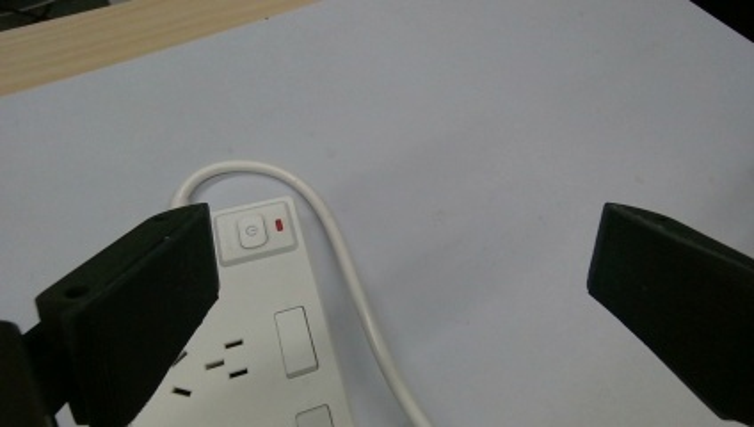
Q: What depth would a depth sensor at the camera report for the white switch button @ (297, 347)?
1: 17.2 cm 2: 27.7 cm 3: 71.7 cm 4: 44.5 cm
A: 1
Q: What would the white switch button @ (297, 347) measure tip to tip?
1: 2.9 cm 2: 5.1 cm 3: 1.7 cm
A: 1
Q: Q: distance between the white switch button @ (297, 347) and the power strip @ (253, 376)?
1: 3.4 cm 2: 2.2 cm
A: 2
Q: What would you say the width of the white switch button @ (297, 347) is?
1: 2.9 cm 2: 1.3 cm
A: 2
